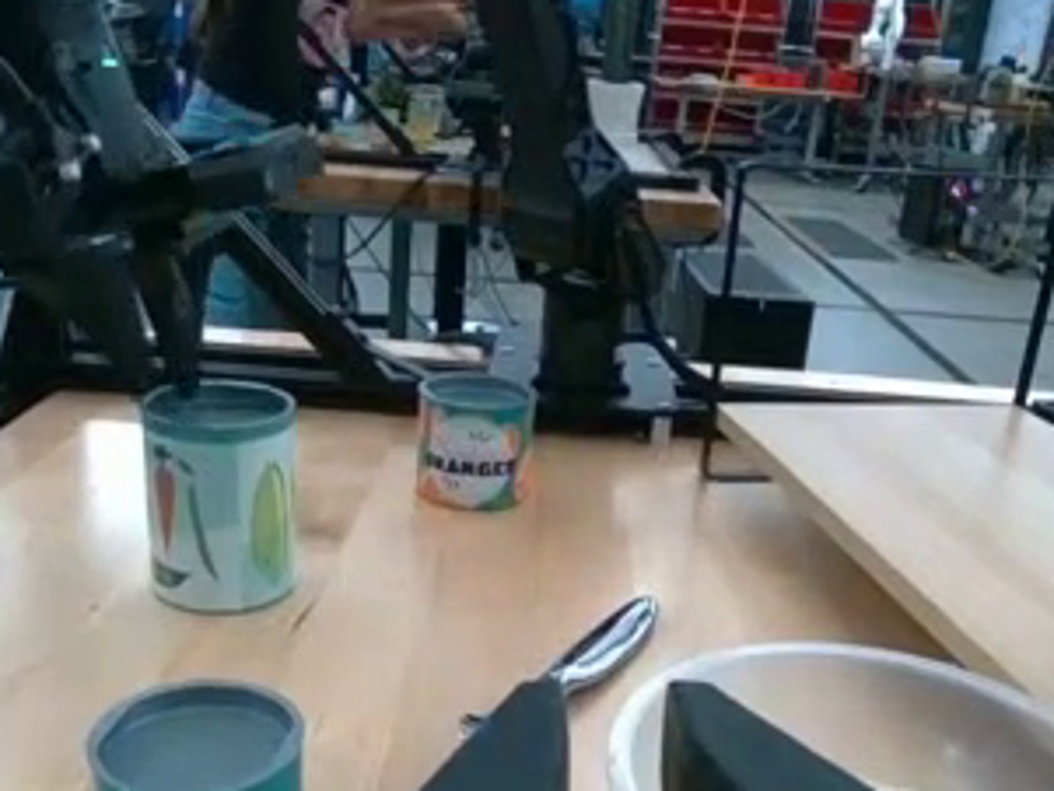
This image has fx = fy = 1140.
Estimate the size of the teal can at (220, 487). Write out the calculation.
Physical span ≈ 10.3 cm
Endpoints: (220, 383), (220, 610)
Span in pixels = 610 - 383 = 227 px
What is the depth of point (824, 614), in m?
0.527
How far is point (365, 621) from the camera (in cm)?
49.2
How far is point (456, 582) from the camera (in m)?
0.530
